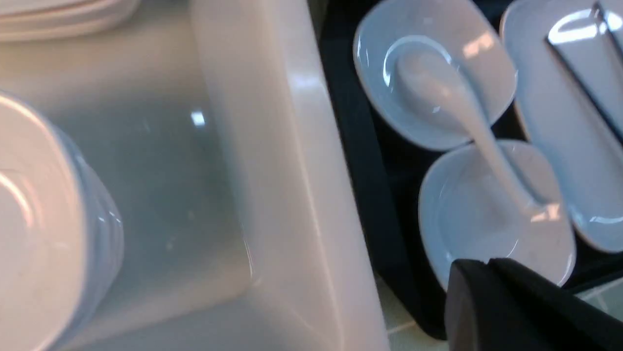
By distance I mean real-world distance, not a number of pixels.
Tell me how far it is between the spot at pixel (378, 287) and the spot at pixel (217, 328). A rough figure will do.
About 12 centimetres.

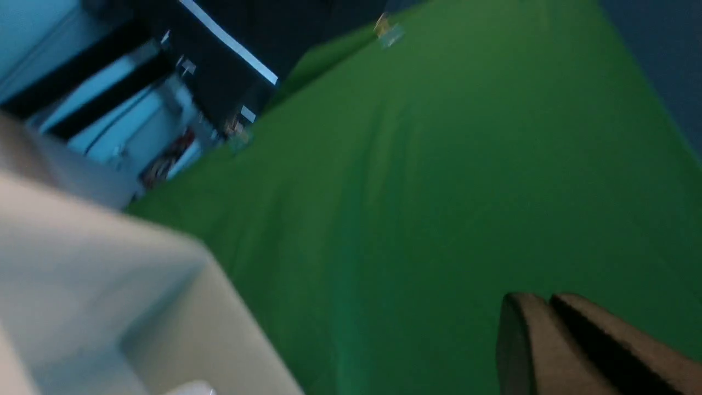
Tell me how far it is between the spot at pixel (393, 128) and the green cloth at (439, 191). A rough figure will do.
About 11 centimetres.

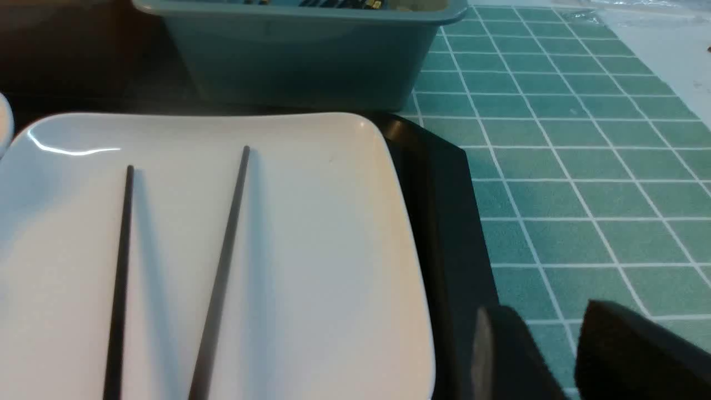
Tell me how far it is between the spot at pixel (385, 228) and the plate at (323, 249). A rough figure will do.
About 4 centimetres.

